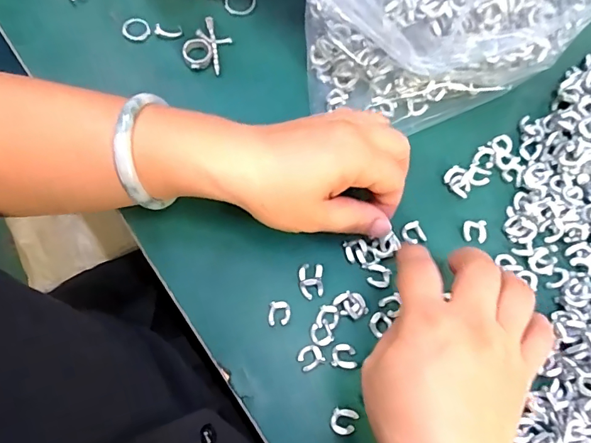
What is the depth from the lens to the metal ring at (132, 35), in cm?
33.1
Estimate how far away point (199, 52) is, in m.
0.320
